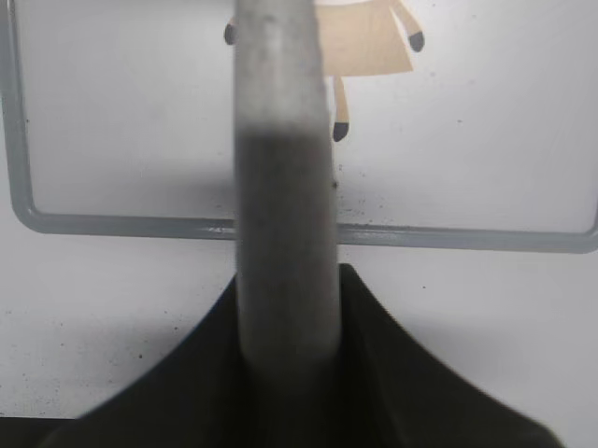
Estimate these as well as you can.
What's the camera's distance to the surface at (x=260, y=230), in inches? Somewhere near 3.2 inches.
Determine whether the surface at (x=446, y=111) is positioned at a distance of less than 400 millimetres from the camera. Yes
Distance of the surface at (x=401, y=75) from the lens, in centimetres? The surface at (x=401, y=75) sits about 16.0 centimetres away.
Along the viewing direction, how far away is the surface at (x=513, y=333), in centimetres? 18.5 centimetres, roughly.
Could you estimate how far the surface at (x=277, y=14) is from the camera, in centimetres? The surface at (x=277, y=14) sits about 8.1 centimetres away.
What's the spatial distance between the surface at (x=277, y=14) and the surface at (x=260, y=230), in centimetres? The distance is about 3.8 centimetres.
